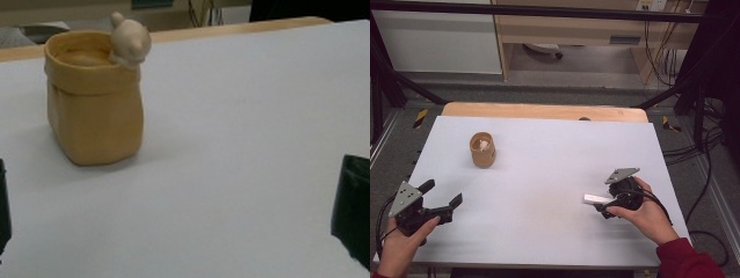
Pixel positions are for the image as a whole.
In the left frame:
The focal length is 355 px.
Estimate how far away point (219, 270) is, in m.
0.203
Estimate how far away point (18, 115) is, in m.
0.325
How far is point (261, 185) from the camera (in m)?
0.264
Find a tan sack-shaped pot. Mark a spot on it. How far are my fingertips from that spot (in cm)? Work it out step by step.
Where the fingertips would meet: pixel (164, 174), depth ≈ 11.4 cm
Tan sack-shaped pot: pixel (95, 97), depth ≈ 24.0 cm
Forward = object depth − fingertip depth = 24.0 − 11.4 = 12.6 cm
Right of the fingertips ≈ -3.6 cm
Down from the fingertips ≈ -4.3 cm
Total distance = √(forward² + right² + down²) = √(12.6² + (-3.6)² + (-4.3)²) = 13.8 cm
